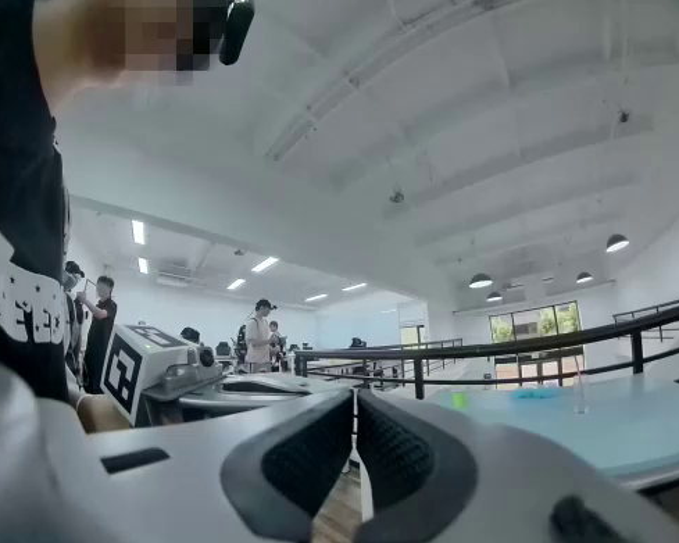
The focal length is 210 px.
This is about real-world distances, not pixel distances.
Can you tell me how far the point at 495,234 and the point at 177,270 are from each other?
8966mm

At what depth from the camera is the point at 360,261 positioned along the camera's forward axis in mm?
3878

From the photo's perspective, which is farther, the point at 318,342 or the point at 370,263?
the point at 318,342

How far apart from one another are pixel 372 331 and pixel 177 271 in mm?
6003

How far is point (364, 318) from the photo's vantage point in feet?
19.33

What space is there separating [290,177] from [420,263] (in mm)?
4094

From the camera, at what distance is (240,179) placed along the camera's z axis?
2.50 meters

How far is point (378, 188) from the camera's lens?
3.78 metres

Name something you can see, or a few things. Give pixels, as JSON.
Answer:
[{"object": "clear cup", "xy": [581, 400]}]

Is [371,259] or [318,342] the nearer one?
[371,259]

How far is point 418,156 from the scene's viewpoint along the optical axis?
10.040ft

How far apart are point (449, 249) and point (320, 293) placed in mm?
4051

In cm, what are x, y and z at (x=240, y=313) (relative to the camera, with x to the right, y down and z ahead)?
(-324.4, 132.7, 652.2)

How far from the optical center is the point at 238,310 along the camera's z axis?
6.49m

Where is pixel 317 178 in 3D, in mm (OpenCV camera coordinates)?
(-381, -1564, 3421)

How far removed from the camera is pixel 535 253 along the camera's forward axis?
504.0 cm

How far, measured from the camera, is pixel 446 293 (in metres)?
6.76

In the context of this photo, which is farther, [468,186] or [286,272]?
[286,272]
